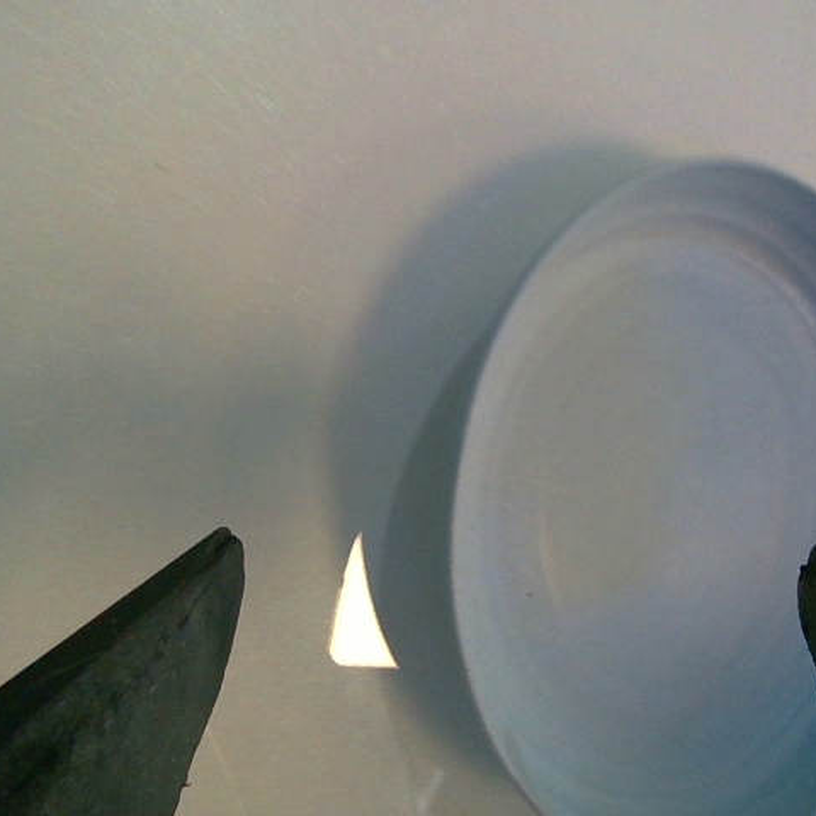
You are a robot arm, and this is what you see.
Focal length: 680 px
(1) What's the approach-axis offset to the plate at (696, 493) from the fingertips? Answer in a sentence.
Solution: Only counting the approach direction, the plate at (696, 493) is forward of the fingertip plane by 10.1 centimeters.
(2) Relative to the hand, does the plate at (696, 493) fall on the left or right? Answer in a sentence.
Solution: The plate at (696, 493) lies to the gripper's right.
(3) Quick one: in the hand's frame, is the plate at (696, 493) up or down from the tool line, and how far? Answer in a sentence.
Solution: The TCP, moving up or down in the gripper's frame to center on the plate at (696, 493), needs to go 6.2 centimeters down.
